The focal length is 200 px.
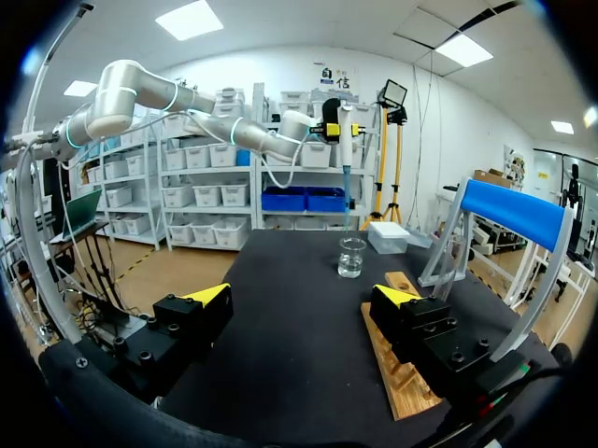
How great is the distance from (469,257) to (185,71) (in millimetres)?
4088

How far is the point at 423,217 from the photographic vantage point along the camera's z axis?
2482 mm

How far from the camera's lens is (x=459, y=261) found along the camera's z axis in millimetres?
157

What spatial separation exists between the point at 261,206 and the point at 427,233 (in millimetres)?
2402

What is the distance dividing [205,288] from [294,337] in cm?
149.2

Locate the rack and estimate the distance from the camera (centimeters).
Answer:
(397,369), 18.3 centimeters

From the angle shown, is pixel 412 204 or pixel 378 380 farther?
pixel 412 204

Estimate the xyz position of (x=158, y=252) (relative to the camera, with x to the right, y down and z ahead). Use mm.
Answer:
(-1805, 421, 1956)

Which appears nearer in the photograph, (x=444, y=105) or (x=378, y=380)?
(x=378, y=380)

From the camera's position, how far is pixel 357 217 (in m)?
2.339

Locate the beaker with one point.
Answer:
(352, 257)

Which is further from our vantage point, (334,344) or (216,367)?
(334,344)

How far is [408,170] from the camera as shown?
2293 mm

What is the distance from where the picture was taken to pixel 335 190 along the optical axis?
224.5cm

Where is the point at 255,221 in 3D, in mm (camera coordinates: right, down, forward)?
(-479, 29, 1957)

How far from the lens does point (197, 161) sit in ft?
5.817

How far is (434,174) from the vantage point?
231.3cm

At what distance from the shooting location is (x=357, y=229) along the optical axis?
2.332m

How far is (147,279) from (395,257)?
6.841ft
